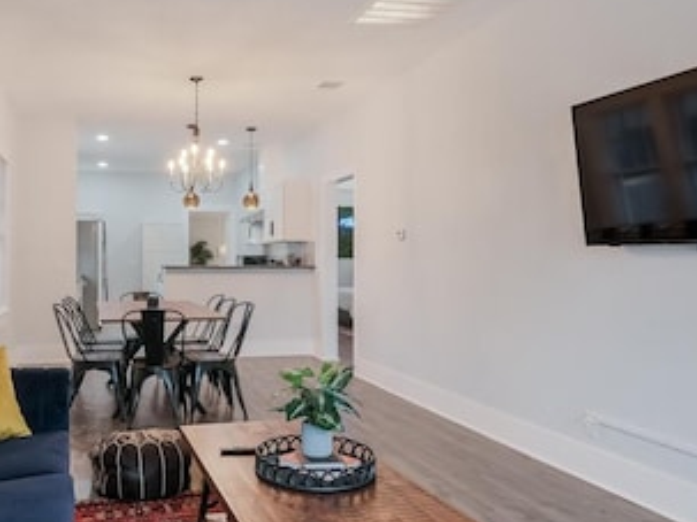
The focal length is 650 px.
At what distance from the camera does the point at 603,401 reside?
3778 mm

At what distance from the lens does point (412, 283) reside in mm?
5763

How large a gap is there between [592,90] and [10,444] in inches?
136

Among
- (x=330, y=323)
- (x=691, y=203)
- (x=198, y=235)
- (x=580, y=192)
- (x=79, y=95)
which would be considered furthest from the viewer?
(x=198, y=235)

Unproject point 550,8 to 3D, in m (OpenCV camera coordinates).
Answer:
(1.13, -1.48, 4.16)

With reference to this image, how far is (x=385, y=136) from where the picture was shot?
6.23m

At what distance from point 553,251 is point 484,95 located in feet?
4.20

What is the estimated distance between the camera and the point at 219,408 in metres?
5.12

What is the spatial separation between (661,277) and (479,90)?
1927 millimetres

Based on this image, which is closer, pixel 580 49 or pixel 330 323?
pixel 580 49

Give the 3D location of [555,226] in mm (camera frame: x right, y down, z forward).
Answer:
(1160, -199, 4136)

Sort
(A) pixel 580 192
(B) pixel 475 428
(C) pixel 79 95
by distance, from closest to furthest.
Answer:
1. (A) pixel 580 192
2. (B) pixel 475 428
3. (C) pixel 79 95

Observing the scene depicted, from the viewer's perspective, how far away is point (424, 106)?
5.54 metres

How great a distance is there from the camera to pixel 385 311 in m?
6.27

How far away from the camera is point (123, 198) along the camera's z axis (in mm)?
11098

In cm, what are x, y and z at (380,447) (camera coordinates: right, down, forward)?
(17, 118, 419)

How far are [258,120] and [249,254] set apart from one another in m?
3.83

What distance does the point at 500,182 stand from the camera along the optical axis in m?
4.60

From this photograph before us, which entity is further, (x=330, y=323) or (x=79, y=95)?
(x=330, y=323)

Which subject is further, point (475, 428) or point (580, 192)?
point (475, 428)

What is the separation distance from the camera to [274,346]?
7956mm

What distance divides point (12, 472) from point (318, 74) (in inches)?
175

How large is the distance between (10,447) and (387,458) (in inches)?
89.3
